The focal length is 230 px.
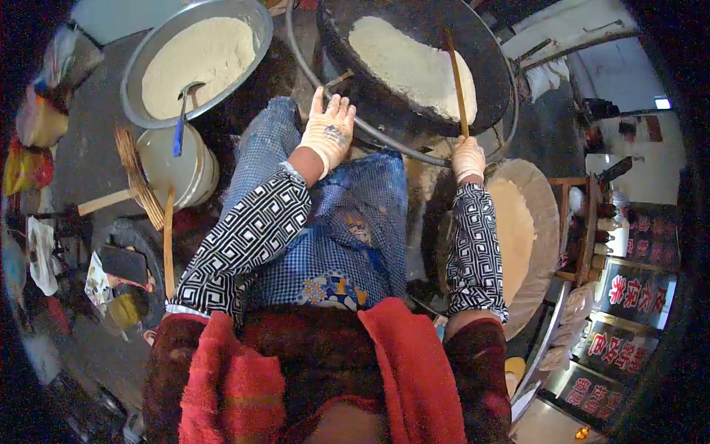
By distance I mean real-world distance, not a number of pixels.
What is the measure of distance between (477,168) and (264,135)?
17.01 inches

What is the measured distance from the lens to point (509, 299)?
2.827 ft

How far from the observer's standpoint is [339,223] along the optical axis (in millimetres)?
471

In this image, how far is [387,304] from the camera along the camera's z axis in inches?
10.08

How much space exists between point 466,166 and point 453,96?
0.210m

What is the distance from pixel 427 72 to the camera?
17.54 inches

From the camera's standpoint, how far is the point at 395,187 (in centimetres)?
53.7

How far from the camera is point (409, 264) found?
1.021m

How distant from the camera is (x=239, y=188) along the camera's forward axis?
0.383 m

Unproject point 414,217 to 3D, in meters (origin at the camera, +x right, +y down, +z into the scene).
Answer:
(0.312, -0.013, 1.038)

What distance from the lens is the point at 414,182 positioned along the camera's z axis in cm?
105.1

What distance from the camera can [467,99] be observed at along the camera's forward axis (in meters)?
0.440

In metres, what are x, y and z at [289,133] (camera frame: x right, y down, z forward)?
(-0.122, -0.180, 0.437)

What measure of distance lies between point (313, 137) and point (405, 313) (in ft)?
1.011

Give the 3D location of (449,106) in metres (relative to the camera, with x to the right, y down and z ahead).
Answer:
(0.243, -0.273, 0.458)
